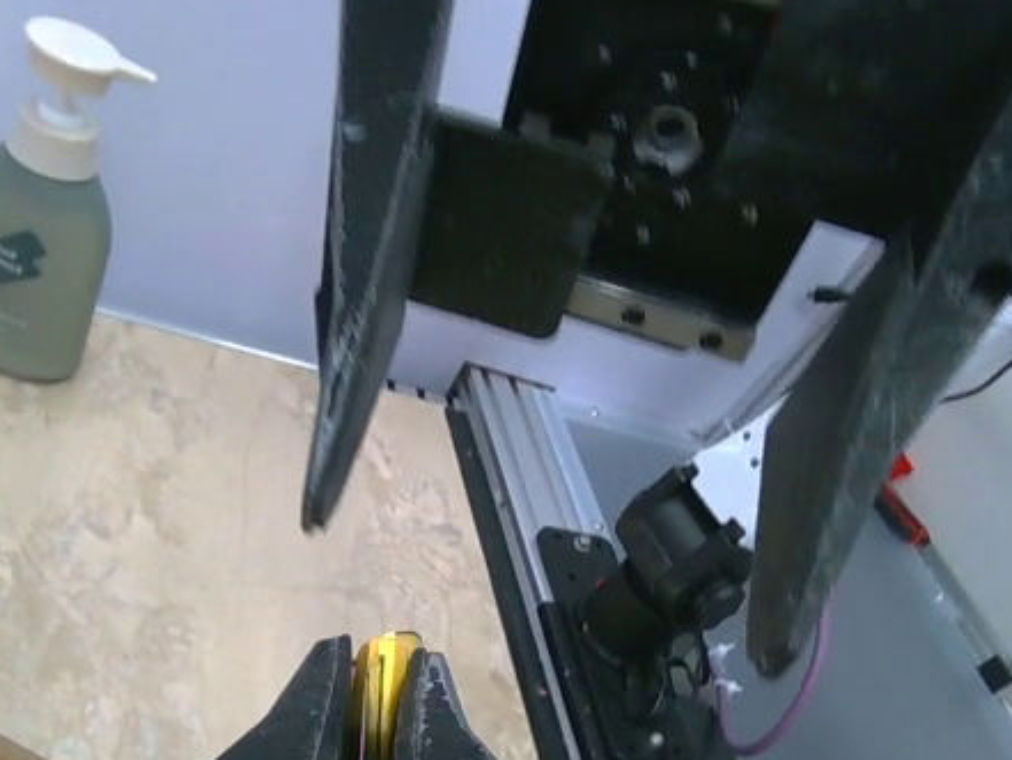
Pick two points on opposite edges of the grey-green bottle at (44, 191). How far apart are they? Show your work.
Real size ≈ 20.5 cm
Endpoints: (0, 369), (84, 31)
Size in pixels = √((84 - 0)² + (369 - 31)²) = 348 px
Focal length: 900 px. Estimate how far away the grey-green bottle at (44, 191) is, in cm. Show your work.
Distance from the camera = focal length × real size / size in pixels = 900 × 20.5 / 348 = 53.0 cm
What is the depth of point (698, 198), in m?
0.197
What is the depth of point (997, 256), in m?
0.156
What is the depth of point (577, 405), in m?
0.866
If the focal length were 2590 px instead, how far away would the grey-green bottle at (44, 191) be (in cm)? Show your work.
Distance from the camera = focal length × real size / size in pixels = 2590 × 20.5 / 348 = 152.6 cm
